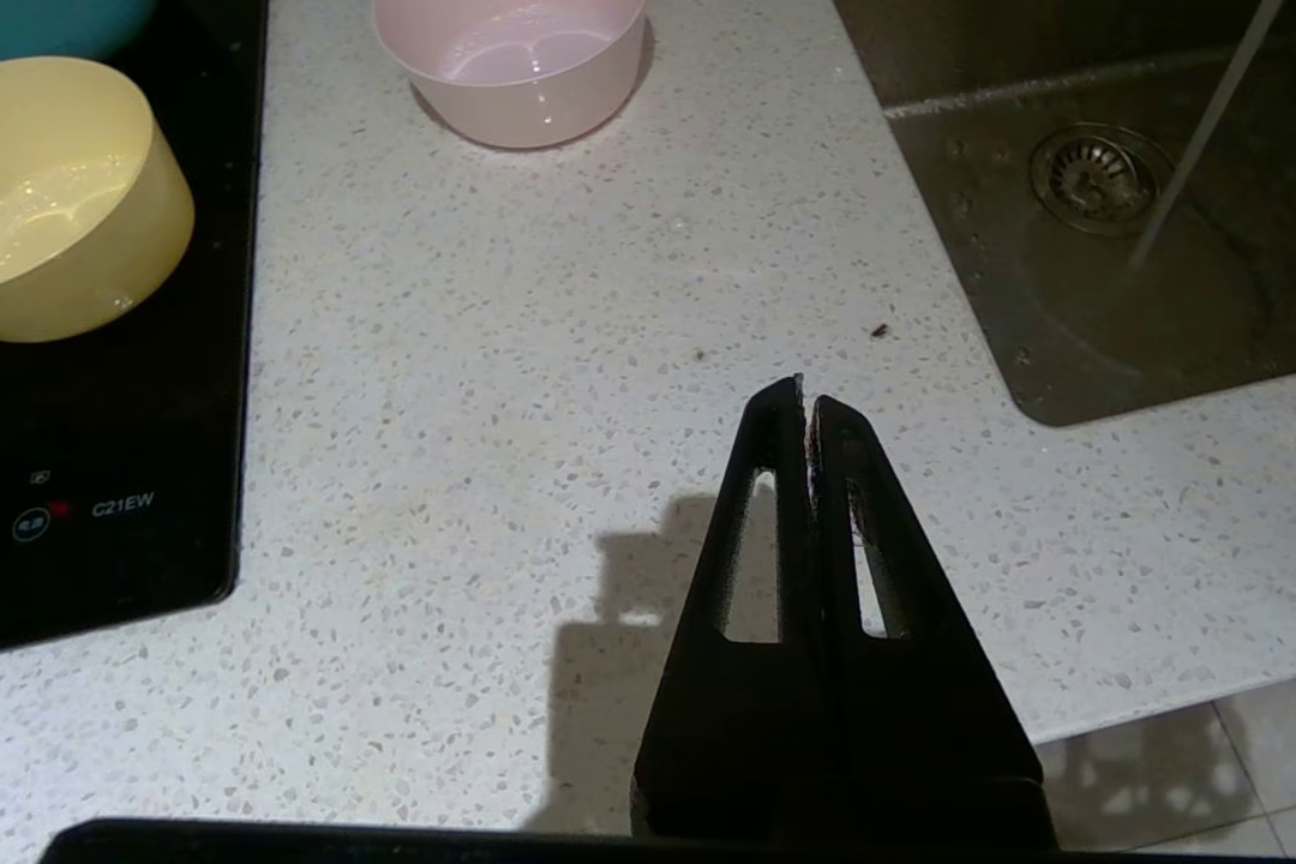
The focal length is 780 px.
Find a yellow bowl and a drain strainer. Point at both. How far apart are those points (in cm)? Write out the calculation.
Yellow bowl: at (75, 205), depth ≈ 35.0 cm
Drain strainer: at (1098, 166), depth ≈ 62.6 cm
Gap across the image ≈ 60.9 cm
Depth gap = 62.6 - 35.0 = 27.6 cm
Straight-line distance = √(gap across the image² + depth gap²) = √(60.9² + 27.6²) = 66.9 cm
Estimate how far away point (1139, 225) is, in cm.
59.7
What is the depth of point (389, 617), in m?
0.27
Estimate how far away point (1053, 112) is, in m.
0.66
